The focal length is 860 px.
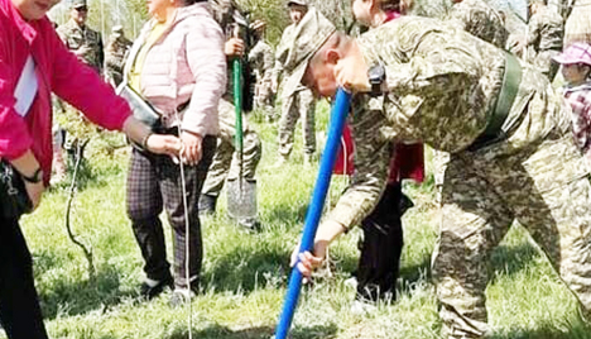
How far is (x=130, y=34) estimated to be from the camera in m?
21.2

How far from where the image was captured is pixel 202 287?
5.22 metres

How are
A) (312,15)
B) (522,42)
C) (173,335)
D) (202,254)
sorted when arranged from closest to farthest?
(312,15), (173,335), (202,254), (522,42)

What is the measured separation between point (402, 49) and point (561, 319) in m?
1.82

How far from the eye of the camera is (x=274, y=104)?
1608cm

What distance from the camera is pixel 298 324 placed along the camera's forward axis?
452cm

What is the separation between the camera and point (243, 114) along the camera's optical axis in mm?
6347

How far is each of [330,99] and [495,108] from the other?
606 millimetres

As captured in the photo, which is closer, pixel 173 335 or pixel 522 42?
pixel 173 335

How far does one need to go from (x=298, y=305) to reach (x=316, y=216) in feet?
5.56

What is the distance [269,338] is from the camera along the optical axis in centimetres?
437

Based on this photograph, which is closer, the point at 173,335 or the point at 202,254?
the point at 173,335

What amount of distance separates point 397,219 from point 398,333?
0.75m

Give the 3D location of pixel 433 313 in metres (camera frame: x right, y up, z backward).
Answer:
(0.72, -0.75, -4.51)

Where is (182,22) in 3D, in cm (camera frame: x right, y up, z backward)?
(-61, 79, -461)

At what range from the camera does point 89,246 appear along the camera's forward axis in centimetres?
627

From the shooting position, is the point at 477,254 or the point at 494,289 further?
the point at 494,289

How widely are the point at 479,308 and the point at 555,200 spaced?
59 centimetres

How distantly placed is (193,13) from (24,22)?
5.13 feet

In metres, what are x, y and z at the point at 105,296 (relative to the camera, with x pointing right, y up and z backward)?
(-1.15, -0.77, -5.16)

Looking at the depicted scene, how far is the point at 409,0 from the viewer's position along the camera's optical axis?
581 centimetres

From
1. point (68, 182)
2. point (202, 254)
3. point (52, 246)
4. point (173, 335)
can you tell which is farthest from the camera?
point (68, 182)

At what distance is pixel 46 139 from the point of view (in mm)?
3318
